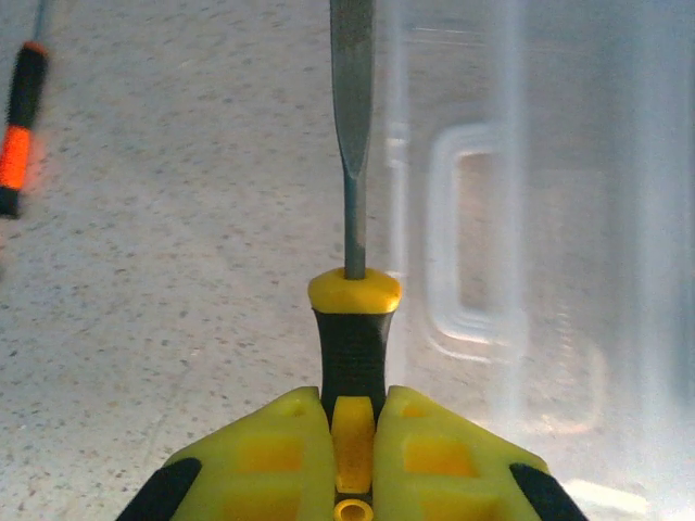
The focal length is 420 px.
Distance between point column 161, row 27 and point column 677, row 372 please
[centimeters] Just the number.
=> 37.4
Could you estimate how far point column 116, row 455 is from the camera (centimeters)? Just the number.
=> 23.0
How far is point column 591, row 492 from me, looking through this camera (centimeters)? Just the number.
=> 25.6
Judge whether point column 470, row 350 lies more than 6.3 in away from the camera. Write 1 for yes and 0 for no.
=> 1
